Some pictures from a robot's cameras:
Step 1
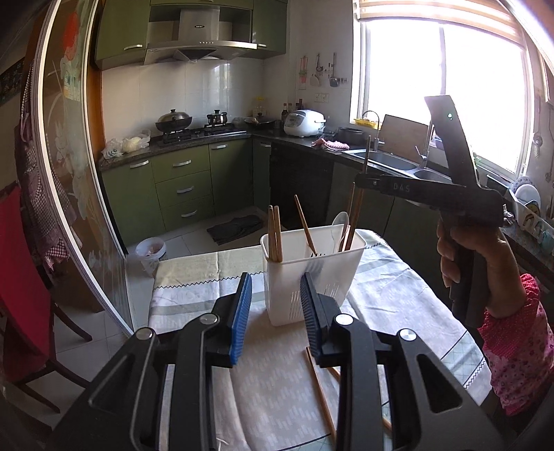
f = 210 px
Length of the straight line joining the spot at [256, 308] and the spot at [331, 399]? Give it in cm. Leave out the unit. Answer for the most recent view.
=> 21
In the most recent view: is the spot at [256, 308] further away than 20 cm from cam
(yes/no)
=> yes
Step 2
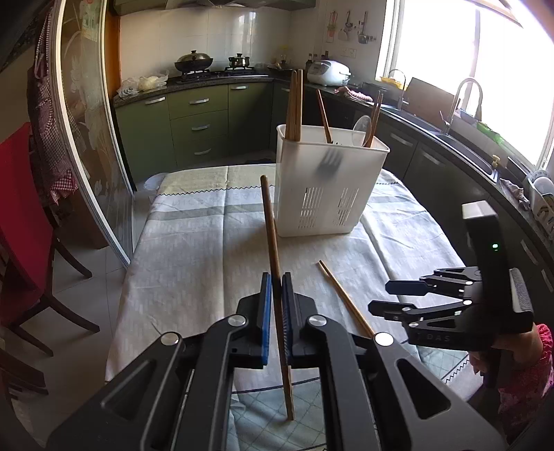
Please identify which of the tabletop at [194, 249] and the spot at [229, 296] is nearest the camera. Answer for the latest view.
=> spot at [229, 296]
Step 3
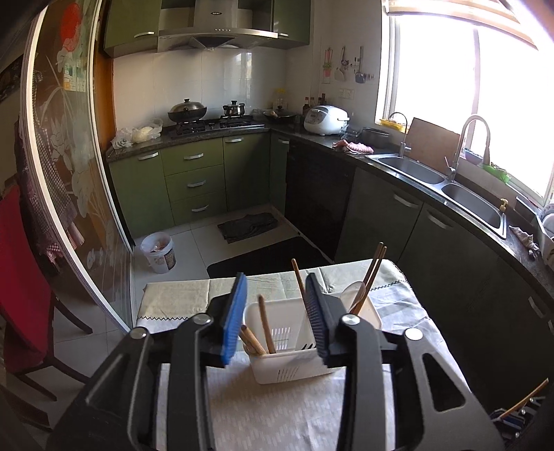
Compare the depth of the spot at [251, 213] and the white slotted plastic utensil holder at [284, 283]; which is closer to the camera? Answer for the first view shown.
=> white slotted plastic utensil holder at [284, 283]
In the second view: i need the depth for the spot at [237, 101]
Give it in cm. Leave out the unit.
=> 146
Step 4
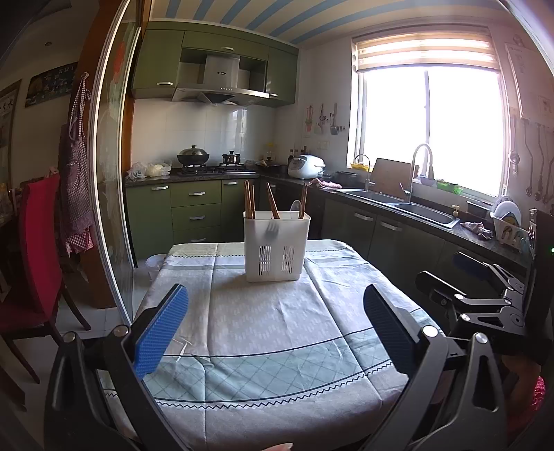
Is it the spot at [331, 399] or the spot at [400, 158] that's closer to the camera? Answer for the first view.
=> spot at [331, 399]
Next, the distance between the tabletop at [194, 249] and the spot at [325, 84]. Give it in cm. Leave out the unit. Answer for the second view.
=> 151
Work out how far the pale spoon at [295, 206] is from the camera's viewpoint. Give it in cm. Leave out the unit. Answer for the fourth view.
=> 50
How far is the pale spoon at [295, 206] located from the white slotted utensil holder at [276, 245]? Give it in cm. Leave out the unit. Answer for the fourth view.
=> 10
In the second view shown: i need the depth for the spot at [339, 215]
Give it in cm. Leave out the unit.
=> 31
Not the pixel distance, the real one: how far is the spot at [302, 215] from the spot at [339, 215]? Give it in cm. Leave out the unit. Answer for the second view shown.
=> 6
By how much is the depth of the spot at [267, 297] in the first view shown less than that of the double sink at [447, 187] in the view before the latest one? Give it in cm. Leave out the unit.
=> 47
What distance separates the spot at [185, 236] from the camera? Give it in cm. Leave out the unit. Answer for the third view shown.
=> 165
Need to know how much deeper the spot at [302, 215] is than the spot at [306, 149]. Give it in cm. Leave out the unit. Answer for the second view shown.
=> 8
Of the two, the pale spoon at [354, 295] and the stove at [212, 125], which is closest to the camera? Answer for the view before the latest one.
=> pale spoon
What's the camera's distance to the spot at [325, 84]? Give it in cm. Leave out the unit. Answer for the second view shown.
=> 126
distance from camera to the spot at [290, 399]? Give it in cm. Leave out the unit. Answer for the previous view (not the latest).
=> 24
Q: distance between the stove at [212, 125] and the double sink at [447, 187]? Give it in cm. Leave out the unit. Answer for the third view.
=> 169
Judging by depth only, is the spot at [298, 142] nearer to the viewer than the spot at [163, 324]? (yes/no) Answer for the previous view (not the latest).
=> no
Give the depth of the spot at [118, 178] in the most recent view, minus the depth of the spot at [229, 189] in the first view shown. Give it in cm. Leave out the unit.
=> -58
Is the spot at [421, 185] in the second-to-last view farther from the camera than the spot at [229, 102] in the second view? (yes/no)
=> no
